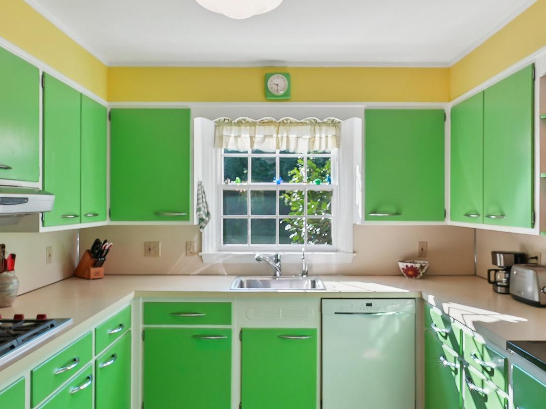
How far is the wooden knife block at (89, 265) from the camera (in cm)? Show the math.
Opposite edges: (73, 272), (104, 272)
Real size ≈ 23.4 cm
Size in the image = 104 - 73 = 31 px
Focal length ≈ 460 px
Distance from the camera = focal length * real size / size in the image = 460 * 23.4 / 31 = 347.2 cm
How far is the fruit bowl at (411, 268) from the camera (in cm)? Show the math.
Opposite edges: (397, 263), (429, 263)
Real size ≈ 23.9 cm
Size in the image = 429 - 397 = 32 px
Distance from the camera = focal length * real size / size in the image = 460 * 23.9 / 32 = 343.6 cm
